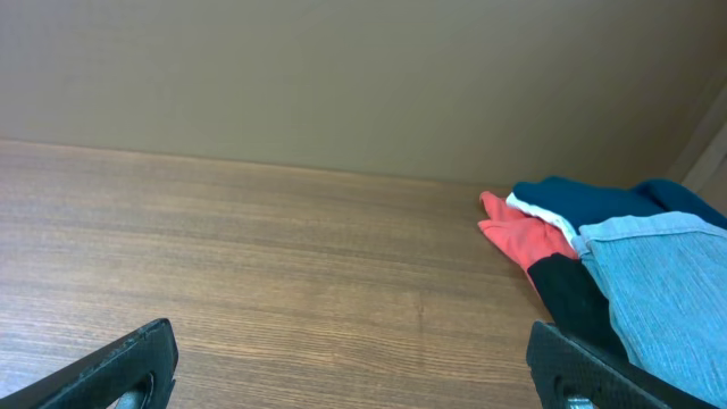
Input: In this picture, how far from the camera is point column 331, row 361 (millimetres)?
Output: Approximately 299 millimetres.
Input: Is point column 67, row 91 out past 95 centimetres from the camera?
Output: no
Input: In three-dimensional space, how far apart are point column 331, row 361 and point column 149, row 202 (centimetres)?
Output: ~34.3 centimetres
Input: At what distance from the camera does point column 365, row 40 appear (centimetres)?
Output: Roughly 52.0 centimetres.
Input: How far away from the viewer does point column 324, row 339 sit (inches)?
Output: Point column 324, row 339 sits about 12.6 inches away.
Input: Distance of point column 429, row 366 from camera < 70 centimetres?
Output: yes
